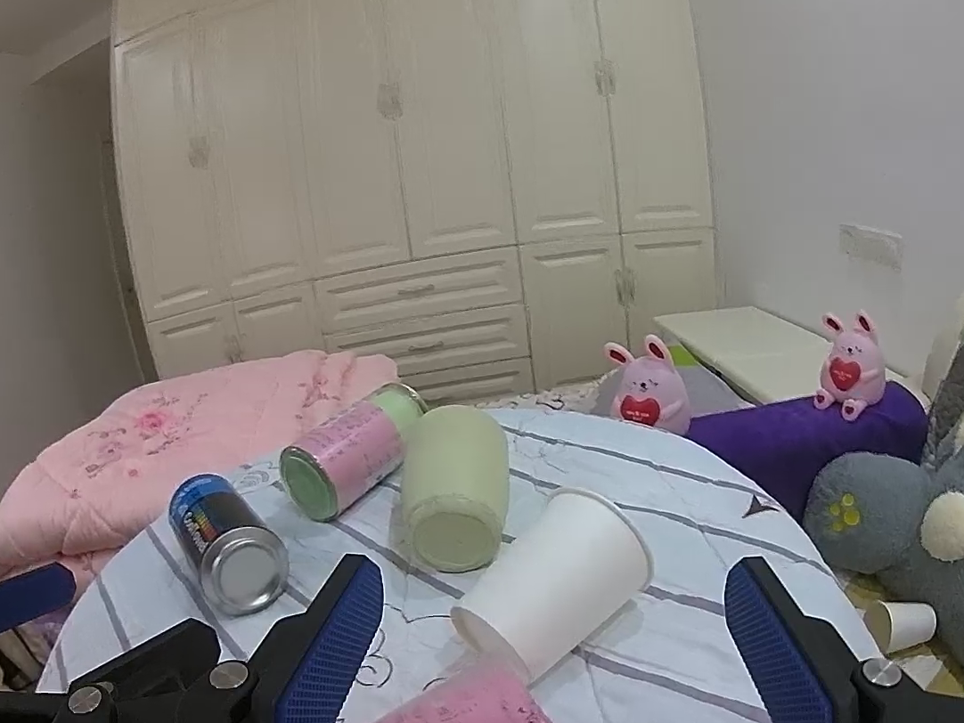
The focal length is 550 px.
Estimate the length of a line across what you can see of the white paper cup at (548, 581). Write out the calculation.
Physical size ~ 6.0 cm
Opposite edges: (510, 546), (599, 629)
Apparent size = sqrt((599 - 510)**2 + (629 - 546)**2) = 122 px
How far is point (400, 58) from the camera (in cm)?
162.7
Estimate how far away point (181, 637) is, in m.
0.119
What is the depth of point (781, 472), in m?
0.758
